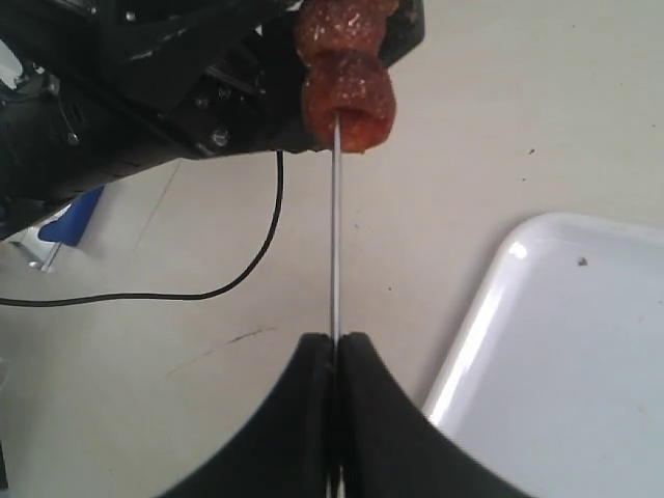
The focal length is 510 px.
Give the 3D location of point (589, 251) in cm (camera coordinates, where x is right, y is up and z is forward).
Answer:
(13.4, -1.2, 26.6)

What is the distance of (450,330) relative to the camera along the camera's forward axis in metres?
0.306

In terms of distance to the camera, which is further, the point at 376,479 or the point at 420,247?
the point at 420,247

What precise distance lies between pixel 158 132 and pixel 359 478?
154 mm

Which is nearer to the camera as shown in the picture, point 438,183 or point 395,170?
point 438,183

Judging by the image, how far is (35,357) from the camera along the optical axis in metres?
0.867

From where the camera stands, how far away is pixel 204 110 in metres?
0.190

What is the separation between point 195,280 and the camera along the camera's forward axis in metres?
0.571

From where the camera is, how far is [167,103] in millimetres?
167

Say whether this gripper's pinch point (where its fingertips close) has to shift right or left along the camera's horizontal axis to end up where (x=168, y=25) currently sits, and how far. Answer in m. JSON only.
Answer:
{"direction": "left", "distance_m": 0.047}

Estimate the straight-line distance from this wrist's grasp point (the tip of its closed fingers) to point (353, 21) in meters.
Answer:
0.083

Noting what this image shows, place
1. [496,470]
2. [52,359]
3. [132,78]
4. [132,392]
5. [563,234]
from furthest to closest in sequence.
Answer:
1. [52,359]
2. [132,392]
3. [563,234]
4. [496,470]
5. [132,78]

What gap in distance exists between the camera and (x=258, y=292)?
470 mm

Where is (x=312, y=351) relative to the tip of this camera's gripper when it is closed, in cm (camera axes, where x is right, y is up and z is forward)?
(-0.5, 0.9, -1.5)

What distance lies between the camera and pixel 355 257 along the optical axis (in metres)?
0.395

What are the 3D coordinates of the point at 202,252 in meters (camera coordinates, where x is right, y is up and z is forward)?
(-0.145, -0.027, 0.585)

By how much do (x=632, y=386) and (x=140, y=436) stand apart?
0.454m

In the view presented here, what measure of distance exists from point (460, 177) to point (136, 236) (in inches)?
22.01

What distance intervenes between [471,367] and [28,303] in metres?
1.042

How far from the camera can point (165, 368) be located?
53.5 cm

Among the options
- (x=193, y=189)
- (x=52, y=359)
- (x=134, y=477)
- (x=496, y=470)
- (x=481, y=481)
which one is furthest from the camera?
(x=52, y=359)

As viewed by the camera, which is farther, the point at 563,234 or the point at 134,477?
the point at 134,477

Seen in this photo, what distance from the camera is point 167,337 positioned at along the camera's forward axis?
0.561 meters

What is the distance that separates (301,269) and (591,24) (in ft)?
0.906

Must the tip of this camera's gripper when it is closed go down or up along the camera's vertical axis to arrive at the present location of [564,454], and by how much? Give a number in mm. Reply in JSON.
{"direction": "down", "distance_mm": 69}

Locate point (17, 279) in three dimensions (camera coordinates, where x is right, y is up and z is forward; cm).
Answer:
(-73.7, -12.0, 121.7)

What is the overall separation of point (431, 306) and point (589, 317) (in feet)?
0.316
